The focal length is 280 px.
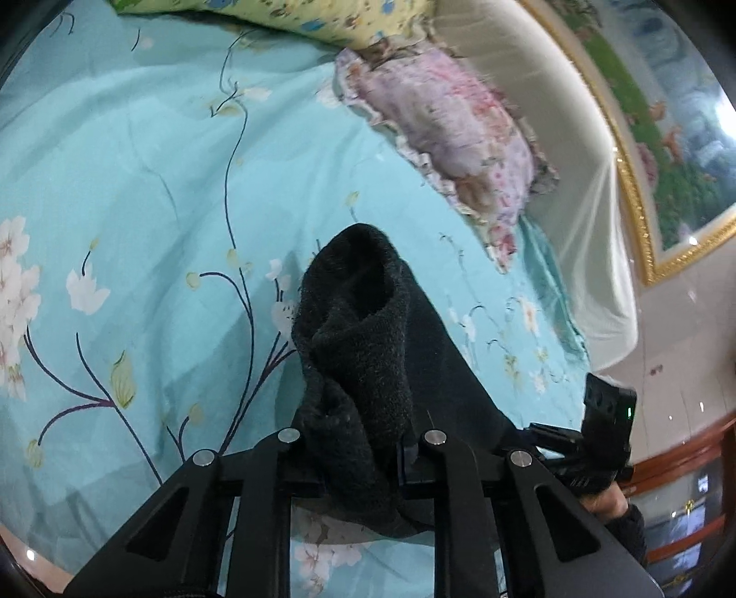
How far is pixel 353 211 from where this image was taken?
227 mm

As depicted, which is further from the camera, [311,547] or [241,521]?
[311,547]

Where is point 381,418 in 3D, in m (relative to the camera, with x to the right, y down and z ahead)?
(0.006, 0.034, 0.085)

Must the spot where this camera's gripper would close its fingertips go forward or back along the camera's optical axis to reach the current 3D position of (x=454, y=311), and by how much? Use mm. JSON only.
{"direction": "forward", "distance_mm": 164}

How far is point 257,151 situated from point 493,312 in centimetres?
35.6

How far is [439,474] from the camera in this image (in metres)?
0.068

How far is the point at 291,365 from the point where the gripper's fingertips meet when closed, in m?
0.036

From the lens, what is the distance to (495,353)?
1.112 feet

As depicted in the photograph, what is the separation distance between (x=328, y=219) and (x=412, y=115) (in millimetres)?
273

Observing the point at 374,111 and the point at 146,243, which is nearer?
the point at 146,243

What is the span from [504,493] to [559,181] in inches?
26.02

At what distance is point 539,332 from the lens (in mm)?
550

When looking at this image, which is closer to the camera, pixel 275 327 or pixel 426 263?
pixel 275 327

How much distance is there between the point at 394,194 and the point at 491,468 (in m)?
0.281

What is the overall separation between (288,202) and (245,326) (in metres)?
0.093

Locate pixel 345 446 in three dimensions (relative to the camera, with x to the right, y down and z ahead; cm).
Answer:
(-0.5, 3.8, 7.2)

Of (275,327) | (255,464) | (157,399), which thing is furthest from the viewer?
(275,327)

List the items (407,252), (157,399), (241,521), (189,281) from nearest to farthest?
1. (241,521)
2. (157,399)
3. (189,281)
4. (407,252)

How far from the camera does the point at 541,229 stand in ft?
1.873

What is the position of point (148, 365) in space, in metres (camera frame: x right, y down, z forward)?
(-0.084, 0.022, 0.087)

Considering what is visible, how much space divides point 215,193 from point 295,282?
71mm

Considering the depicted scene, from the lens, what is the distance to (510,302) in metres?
0.466

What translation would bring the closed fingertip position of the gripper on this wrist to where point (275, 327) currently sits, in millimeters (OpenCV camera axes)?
(-43, -26, 9)

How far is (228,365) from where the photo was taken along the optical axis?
0.379ft

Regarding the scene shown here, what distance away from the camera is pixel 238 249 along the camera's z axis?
13.9cm

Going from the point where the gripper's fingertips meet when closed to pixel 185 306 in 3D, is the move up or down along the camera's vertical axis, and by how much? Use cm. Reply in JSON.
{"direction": "up", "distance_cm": 3.6}

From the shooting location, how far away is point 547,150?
0.432 metres
